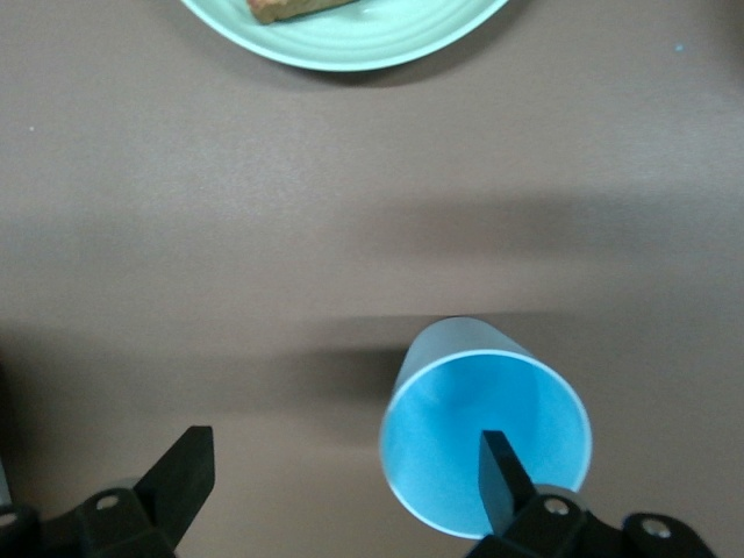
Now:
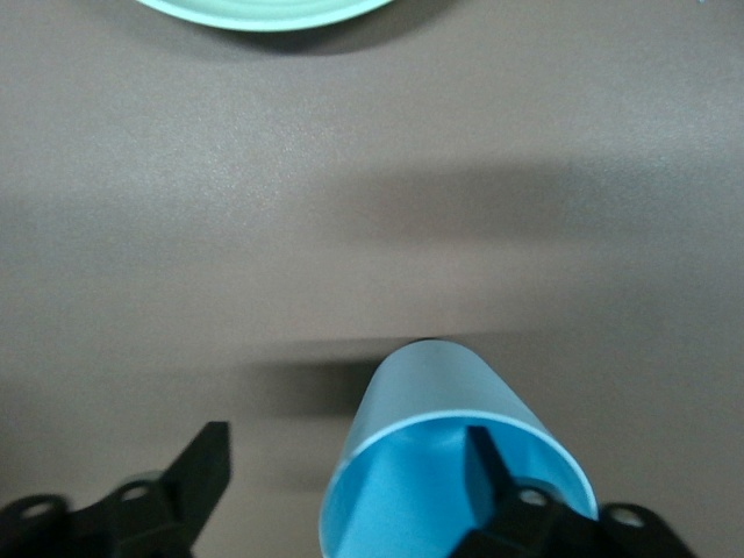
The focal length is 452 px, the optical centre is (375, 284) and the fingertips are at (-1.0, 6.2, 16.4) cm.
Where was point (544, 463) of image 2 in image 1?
[552, 397]
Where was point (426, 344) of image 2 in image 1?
[454, 322]
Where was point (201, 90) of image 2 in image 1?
[281, 112]
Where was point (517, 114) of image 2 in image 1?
[533, 136]
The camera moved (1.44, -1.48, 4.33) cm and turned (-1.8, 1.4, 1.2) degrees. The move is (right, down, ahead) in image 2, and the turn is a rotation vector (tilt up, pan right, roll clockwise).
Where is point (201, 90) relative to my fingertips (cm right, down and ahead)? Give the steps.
In image 1: (281, 112)
Lens distortion: small
Corrected for the turn = (281, 112) rotated by (1.8, -1.4, -1.2) degrees = (264, 97)
Parallax in x = 264 - 201 = 63 px
Pixels from centre = 264 - 375 = -111 px
Depth = (focal length * move right - pixels from centre * move ahead) / parallax = (452 * 1.44 - (-111) * 4.33) / 63 = (650.88 - (-480.63)) / 63 = 1131.51 / 63 = 18.0 cm
Right of the camera ~ -7.0 cm
Down from the camera ~ -7.8 cm
Offset = (right, down, depth) - fingertips = (-7.0, -7.8, 18.0) - (-1.0, 6.2, 16.4) = (-6.0, -14.0, 1.6) cm
Between the fingers? no
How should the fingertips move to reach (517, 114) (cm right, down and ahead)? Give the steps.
In image 1: (533, 136)
Lens distortion: small
Corrected for the turn = (533, 136) rotated by (1.8, -1.4, -1.2) degrees = (519, 118)
Parallax in y = 118 - 114 = 4 px, too small to triangulate
Estimated depth ~ 17.5 cm
Right of the camera = (x - centre x) * depth / focal length = (517 - 375) * 17.5 / 452 = 5.5 cm
Down from the camera = (y - centre y) * depth / focal length = (114 - 284) * 17.5 / 452 = -6.6 cm
Offset = (right, down, depth) - fingertips = (5.5, -6.6, 17.5) - (-1.0, 6.2, 16.4) = (6.5, -12.8, 1.1) cm
Between the fingers? no
